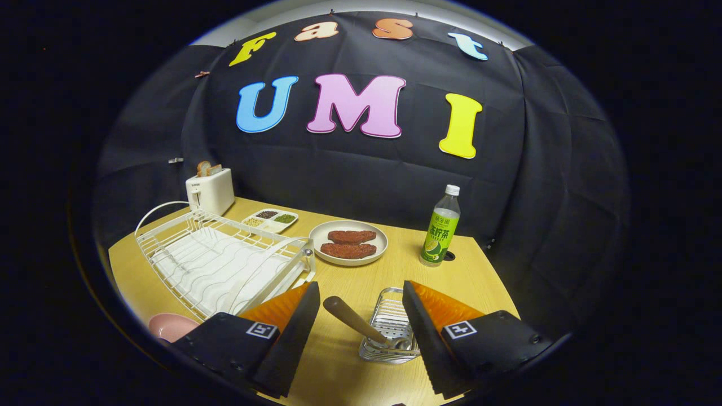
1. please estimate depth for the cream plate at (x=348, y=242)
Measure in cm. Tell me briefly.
I'd say 47.2 cm.
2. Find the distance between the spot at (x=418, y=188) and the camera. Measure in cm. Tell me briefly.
I'd estimate 67.3 cm.
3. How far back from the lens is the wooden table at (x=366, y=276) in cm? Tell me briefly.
36.6 cm.
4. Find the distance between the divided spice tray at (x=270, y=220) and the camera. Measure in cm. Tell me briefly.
I'd estimate 52.5 cm.
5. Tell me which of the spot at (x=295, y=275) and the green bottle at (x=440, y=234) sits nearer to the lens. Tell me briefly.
The spot at (x=295, y=275), I think.
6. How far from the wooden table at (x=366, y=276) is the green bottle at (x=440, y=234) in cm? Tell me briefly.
roughly 19.0 cm
